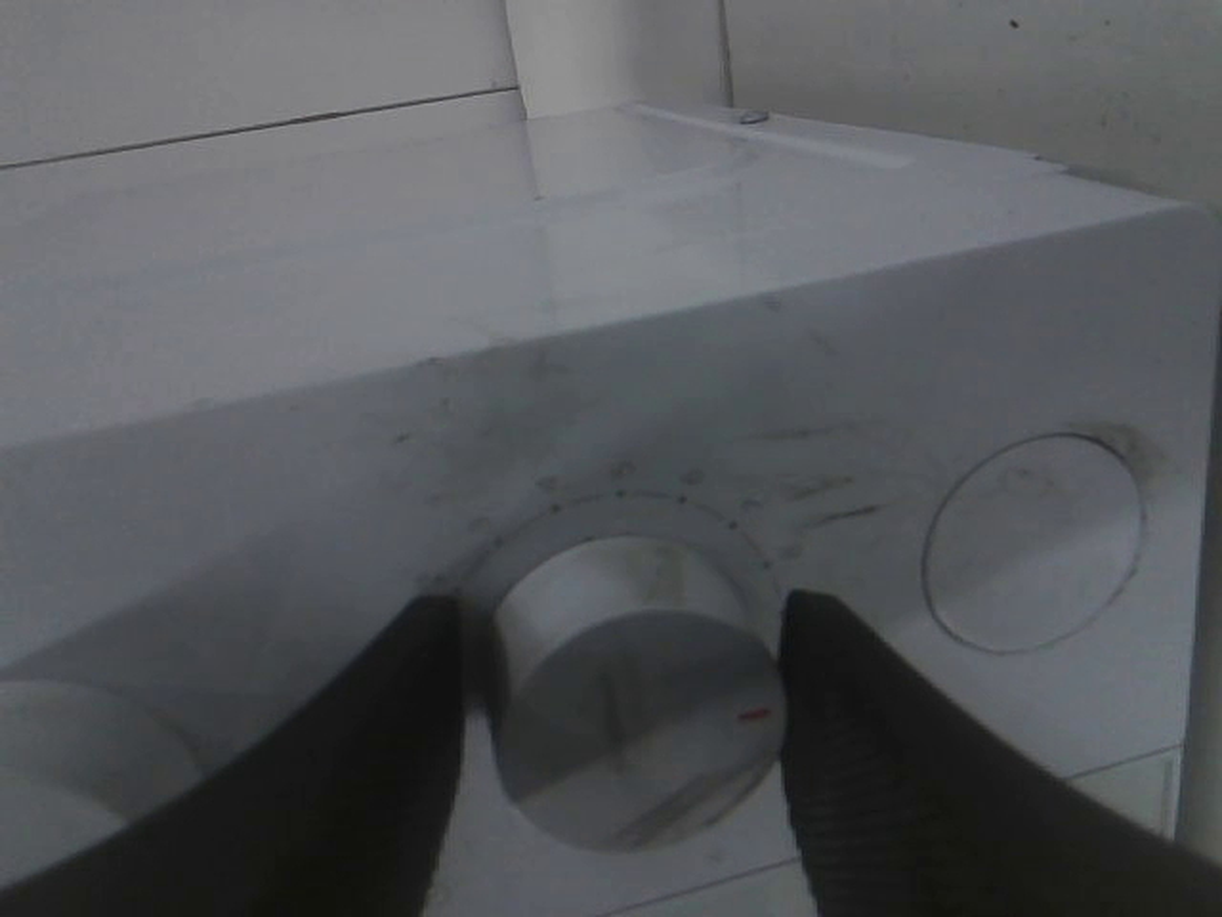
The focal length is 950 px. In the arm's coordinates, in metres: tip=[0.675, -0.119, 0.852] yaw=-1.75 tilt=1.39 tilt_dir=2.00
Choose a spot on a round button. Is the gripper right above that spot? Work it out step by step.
Round button: pixel (1032, 547)
Going straight down, the gripper lands at: (612, 669)
Offset right in the picture ~ -0.008 m, after correcting for the viewing angle (in raw pixels, the point is right of the landing spot)
Offset up in the picture ~ -0.007 m, after correcting for the viewing angle (in raw pixels, the point is above the landing spot)
Picture right, in the arm's axes = (cos(yaw), sin(yaw)) = (cos(-1.75), sin(-1.75)) = (-0.178, -0.984)
Picture up, in the arm's axes = (-sin(yaw), cos(yaw)) = (0.984, -0.178)
Move = offset right * picture right + offset up * picture up = -0.008 * (-0.178, -0.984) + (-0.007) * (0.984, -0.178) = (-0.005, 0.009) m
Target = tip + move = (0.675, -0.119) + (-0.005, 0.009) = (0.670, -0.110) m
Length of the move = sqrt((-0.005)**2 + 0.009**2) = 0.010 m
Lined up (within 0.02 m)? 0.010 < 0.02, so yes
